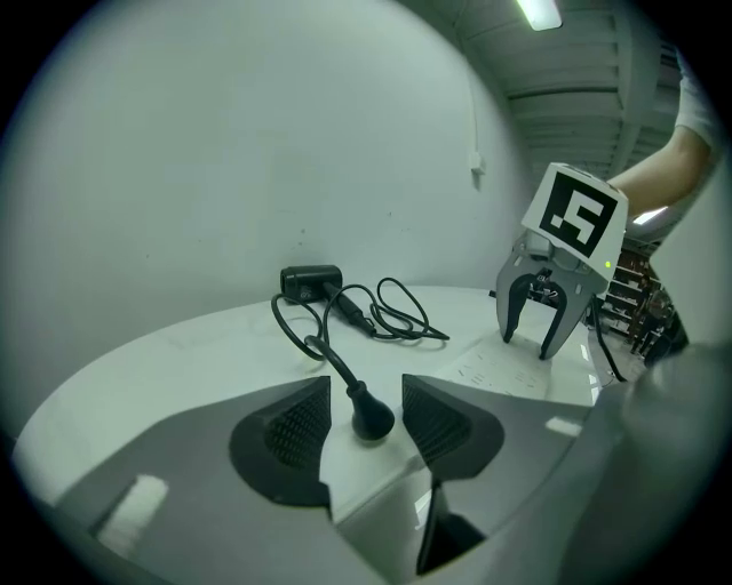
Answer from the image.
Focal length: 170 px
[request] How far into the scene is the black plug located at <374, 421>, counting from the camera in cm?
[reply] I'd say 8.0 cm.
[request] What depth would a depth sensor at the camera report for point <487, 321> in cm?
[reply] The depth is 31.3 cm.
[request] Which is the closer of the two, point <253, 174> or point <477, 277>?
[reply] The nearer one is point <253, 174>.
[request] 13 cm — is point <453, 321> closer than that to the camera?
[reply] No.
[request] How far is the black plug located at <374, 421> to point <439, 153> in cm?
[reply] That's roughly 76.6 cm.
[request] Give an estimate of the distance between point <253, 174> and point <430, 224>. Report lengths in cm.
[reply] 54.6 cm or so.
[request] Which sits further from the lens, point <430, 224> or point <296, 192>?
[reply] Point <430, 224> is further away.
